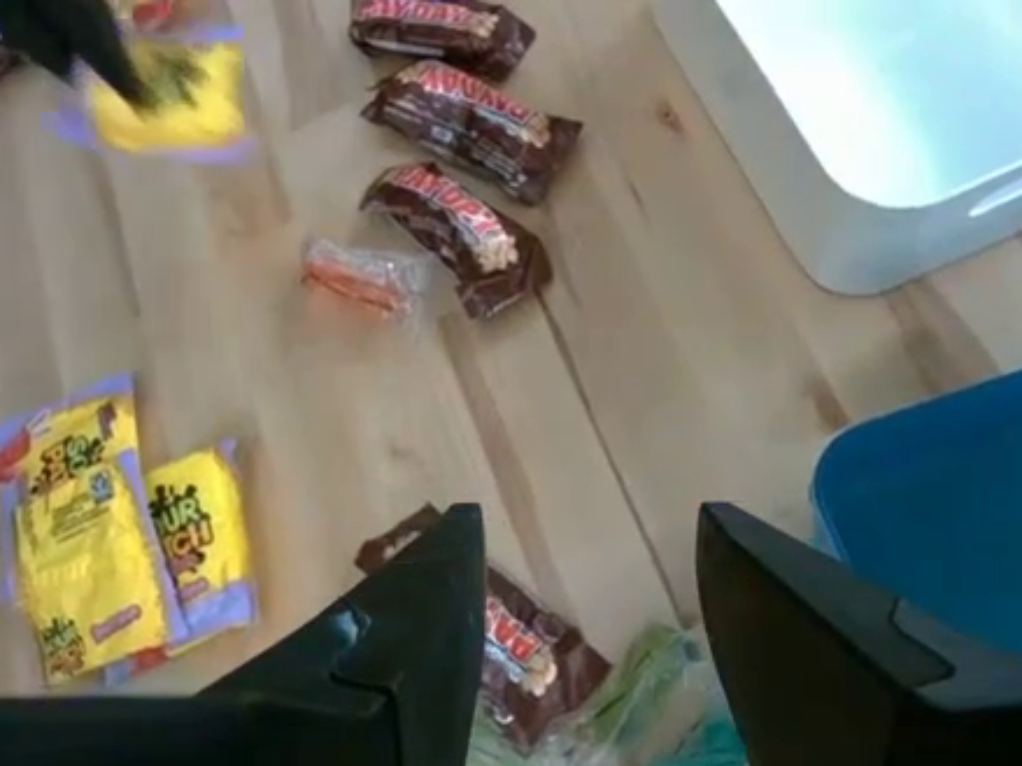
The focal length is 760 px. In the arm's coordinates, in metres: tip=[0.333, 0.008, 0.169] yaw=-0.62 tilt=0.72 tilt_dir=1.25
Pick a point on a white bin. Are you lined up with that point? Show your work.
White bin: at (927, 119)
Where the gripper would land if lowered vertically: (692, 619)
Offset right in the picture ≈ 0.104 m
Offset up in the picture ≈ 0.191 m
Picture right, in the arm's axes = (cos(yaw), sin(yaw)) = (cos(-0.62), sin(-0.62)) = (0.814, -0.581)
Picture up, in the arm's axes = (-sin(yaw), cos(yaw)) = (0.581, 0.814)
Move = offset right × picture right + offset up × picture up = 0.104 × (0.814, -0.581) + 0.191 × (0.581, 0.814) = (0.196, 0.095) m
Target = tip + move = (0.333, 0.008) + (0.196, 0.095) = (0.529, 0.103) m
Length of the move = √(0.196² + 0.095²) = 0.218 m
Lined up (within 0.02 m)? 0.218 ≥ 0.02, so no
